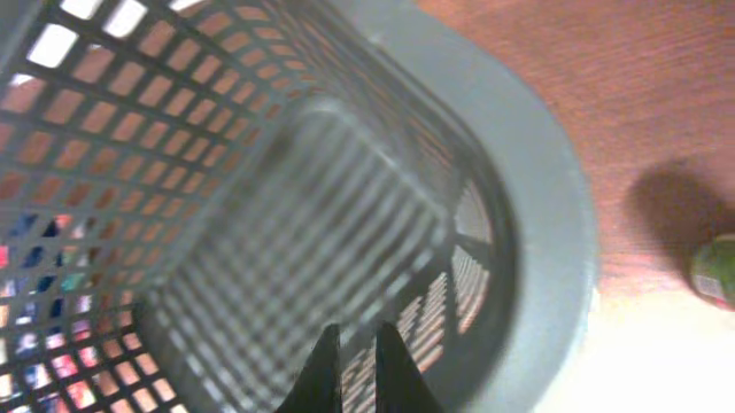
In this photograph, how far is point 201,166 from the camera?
14.88 inches

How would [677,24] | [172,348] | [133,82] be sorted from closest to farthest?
[133,82]
[677,24]
[172,348]

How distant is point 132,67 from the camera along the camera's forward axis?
0.264 metres

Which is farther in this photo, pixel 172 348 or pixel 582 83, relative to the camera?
pixel 172 348

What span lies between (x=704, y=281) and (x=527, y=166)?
0.999ft

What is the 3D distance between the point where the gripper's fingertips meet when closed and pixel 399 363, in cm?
2.5

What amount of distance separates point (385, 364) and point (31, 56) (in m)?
0.271

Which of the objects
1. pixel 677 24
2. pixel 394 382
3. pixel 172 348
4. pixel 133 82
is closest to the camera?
pixel 394 382

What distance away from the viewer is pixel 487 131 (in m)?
0.098

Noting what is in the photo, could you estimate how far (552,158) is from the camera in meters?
0.093

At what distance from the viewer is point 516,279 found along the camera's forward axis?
0.097 meters

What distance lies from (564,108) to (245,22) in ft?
0.955

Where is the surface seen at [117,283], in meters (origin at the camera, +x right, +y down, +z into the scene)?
(-0.272, 0.086, 0.408)

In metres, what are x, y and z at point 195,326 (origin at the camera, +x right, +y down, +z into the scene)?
(-0.194, 0.139, 0.427)

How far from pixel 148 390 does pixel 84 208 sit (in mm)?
209

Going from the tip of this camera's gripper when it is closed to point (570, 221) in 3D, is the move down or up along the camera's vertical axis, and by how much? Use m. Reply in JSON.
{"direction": "up", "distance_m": 0.031}

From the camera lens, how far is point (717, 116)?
0.311m

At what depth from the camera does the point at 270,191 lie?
406mm

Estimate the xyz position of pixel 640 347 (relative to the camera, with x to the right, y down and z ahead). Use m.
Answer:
(0.240, 0.123, 0.320)

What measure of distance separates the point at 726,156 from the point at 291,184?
391 millimetres

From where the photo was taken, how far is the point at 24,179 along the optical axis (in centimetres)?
26.5

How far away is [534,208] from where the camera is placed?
0.094 meters

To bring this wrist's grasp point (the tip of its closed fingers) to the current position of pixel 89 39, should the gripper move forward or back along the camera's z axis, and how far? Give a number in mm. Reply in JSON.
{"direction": "forward", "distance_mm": 136}

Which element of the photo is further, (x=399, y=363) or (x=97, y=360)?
(x=97, y=360)

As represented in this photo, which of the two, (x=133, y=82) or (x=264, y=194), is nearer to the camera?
(x=133, y=82)

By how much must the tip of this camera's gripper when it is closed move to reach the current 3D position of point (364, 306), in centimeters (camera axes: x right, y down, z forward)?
(0.1, 6.5, 27.3)

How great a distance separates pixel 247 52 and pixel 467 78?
0.272m
